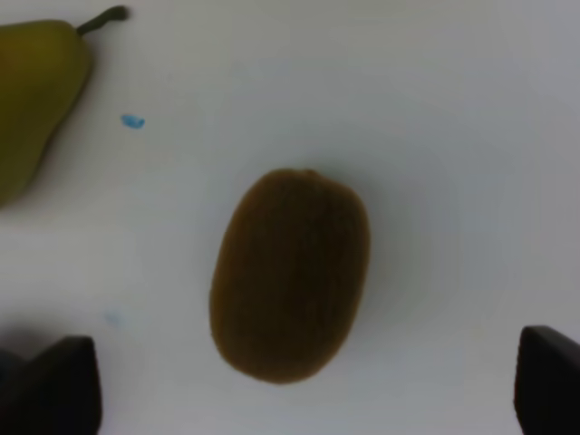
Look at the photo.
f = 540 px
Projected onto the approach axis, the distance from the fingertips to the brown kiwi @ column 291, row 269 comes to 7.1 cm.
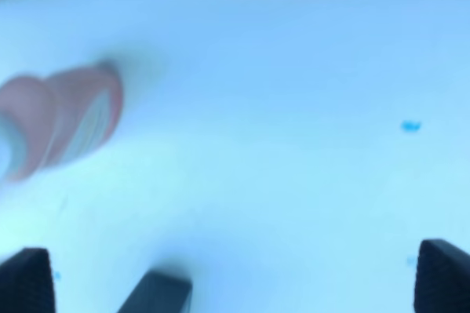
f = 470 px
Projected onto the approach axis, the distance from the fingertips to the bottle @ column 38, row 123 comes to 9.3 cm.
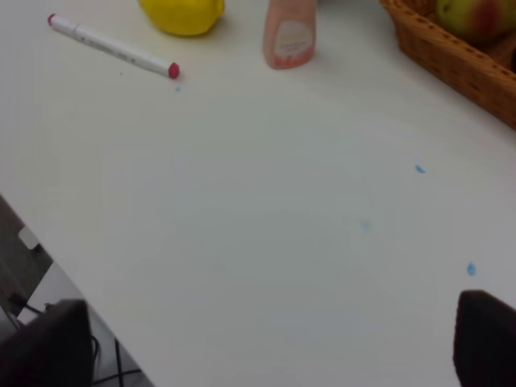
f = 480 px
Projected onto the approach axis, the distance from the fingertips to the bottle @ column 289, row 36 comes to 40.4 cm.
